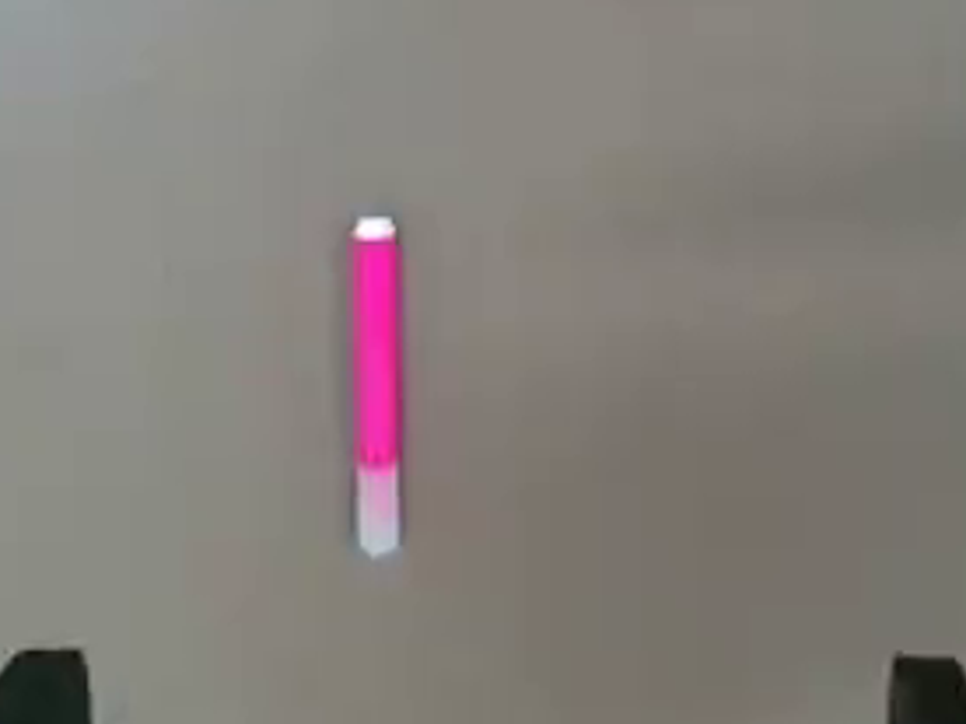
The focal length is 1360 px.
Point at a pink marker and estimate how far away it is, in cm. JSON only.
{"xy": [372, 236], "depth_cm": 50.6}
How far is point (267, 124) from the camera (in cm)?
49.9
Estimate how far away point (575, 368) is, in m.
0.530
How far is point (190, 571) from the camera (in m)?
0.537
